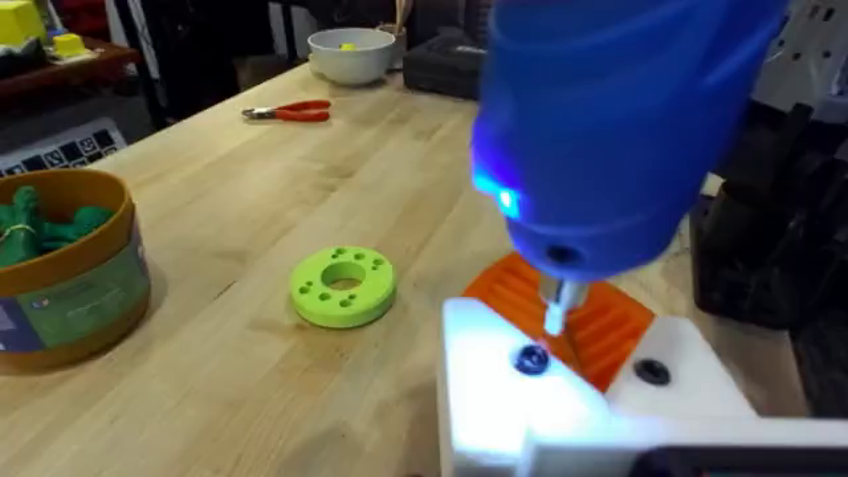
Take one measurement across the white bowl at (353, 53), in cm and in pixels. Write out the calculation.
Actual size ≈ 14.4 cm
Edge pixels: (309, 56), (394, 56)
Size in pixels = 394 - 309 = 85 px
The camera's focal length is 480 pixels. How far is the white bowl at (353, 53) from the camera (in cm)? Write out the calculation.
Depth = focal length × actual size / size in pixels = 480 × 14.4 / 85 = 81.3 cm
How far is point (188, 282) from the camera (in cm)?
42.9
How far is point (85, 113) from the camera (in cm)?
287.3
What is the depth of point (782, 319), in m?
0.392
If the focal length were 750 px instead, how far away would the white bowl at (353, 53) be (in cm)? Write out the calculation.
Depth = focal length × actual size / size in pixels = 750 × 14.4 / 85 = 127.1 cm
